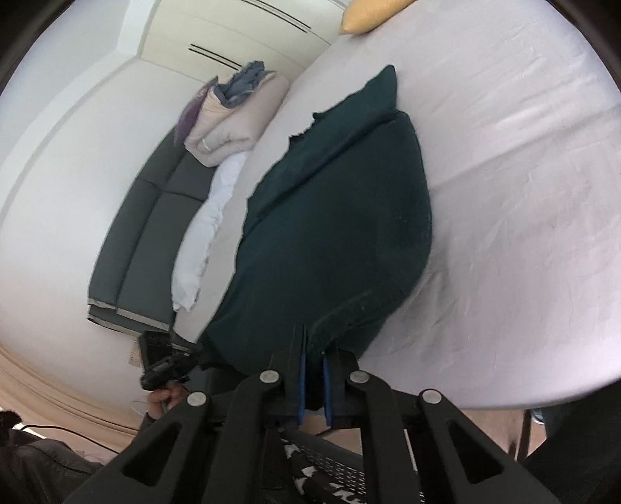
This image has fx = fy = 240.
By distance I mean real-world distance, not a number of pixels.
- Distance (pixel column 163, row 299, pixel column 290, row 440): 1.304 metres
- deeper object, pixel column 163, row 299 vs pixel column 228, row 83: pixel column 163, row 299
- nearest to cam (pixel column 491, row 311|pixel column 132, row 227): pixel column 491, row 311
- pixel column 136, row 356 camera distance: 1.236 metres
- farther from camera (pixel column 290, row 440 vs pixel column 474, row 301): pixel column 290, row 440
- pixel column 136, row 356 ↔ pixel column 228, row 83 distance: 1.856 metres
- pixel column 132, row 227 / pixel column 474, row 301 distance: 1.779 metres
